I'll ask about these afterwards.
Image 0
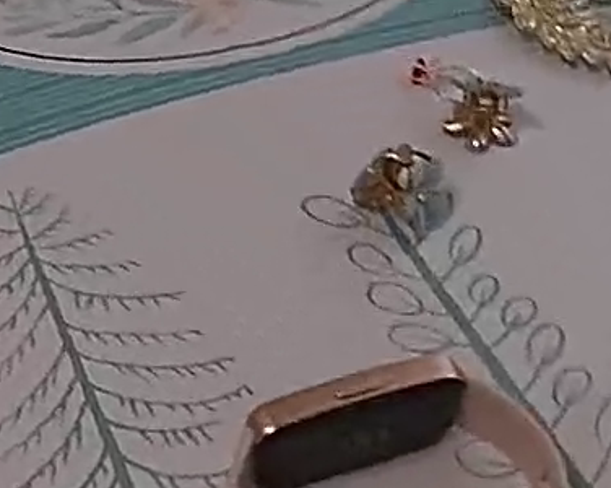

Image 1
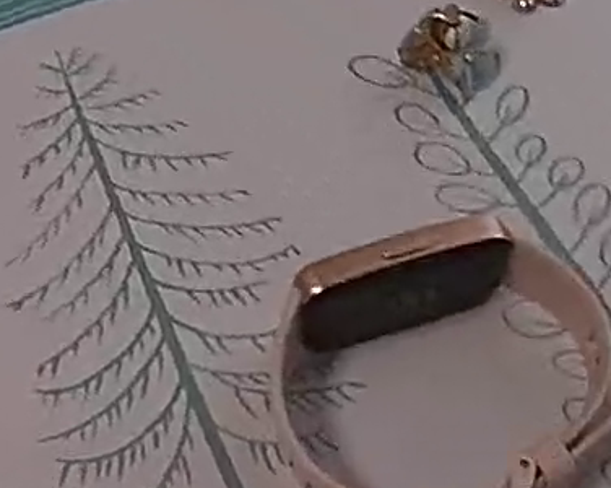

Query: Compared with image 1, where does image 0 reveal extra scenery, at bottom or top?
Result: top
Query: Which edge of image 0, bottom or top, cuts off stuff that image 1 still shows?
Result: bottom
